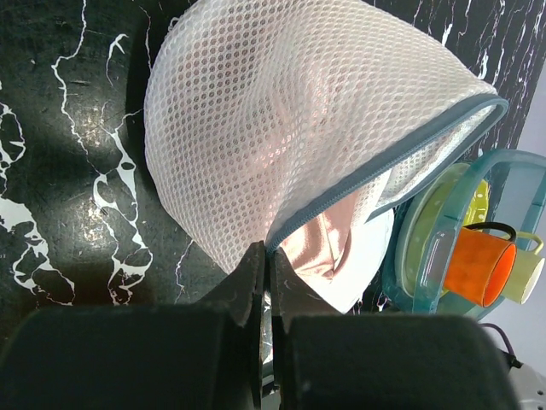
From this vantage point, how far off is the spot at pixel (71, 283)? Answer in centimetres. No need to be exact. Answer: 19 cm
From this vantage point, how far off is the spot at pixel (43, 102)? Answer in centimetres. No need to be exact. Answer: 16 cm
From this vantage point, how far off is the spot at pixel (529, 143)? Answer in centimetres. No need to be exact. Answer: 66 cm
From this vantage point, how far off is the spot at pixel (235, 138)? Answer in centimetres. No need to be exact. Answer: 15 cm
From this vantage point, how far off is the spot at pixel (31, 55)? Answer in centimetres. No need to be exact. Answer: 15 cm
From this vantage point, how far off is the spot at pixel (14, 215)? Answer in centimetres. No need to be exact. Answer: 17 cm
